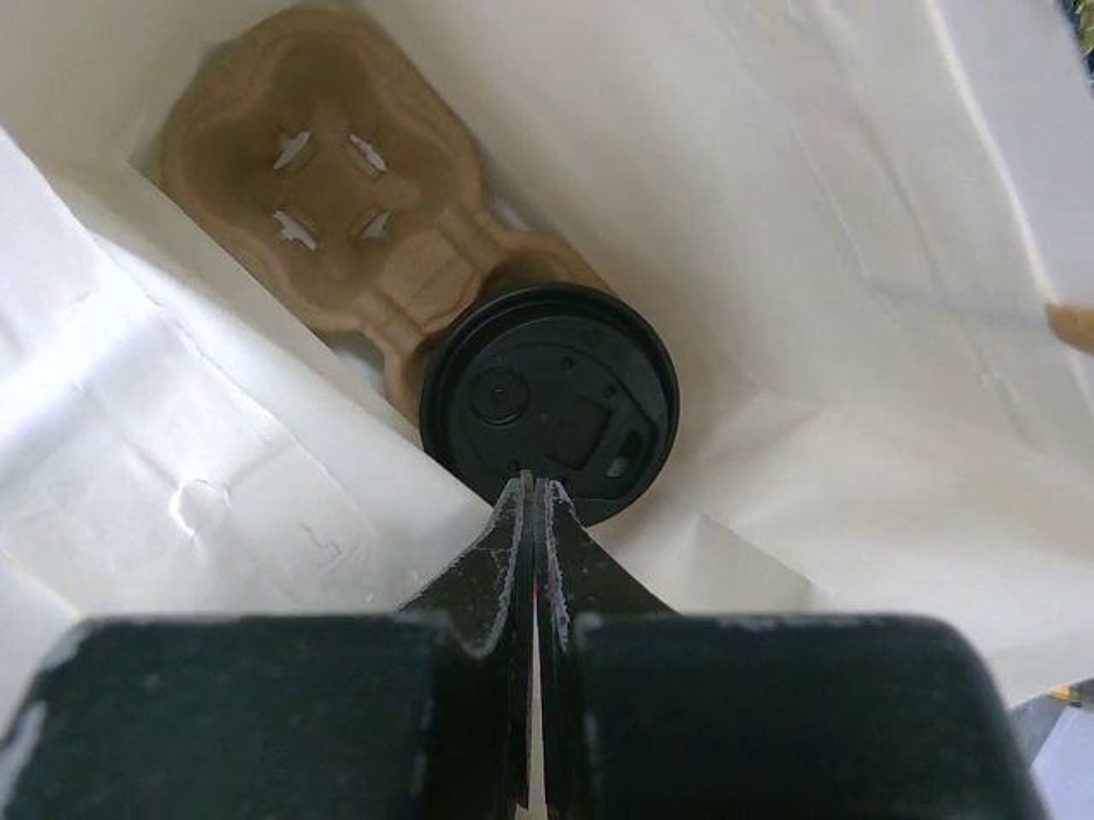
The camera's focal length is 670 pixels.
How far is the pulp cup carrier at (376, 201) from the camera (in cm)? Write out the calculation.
True span ≈ 10.1 cm
Endpoints: (274, 292), (465, 124)
Span in the image = √((465 - 274)² + (292 - 124)²) = 254 px
Distance = focal length × true span / span in the image = 670 × 10.1 / 254 = 26.6 cm
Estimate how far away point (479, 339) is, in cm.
20.5
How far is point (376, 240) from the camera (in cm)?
28.0
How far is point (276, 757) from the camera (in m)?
0.031
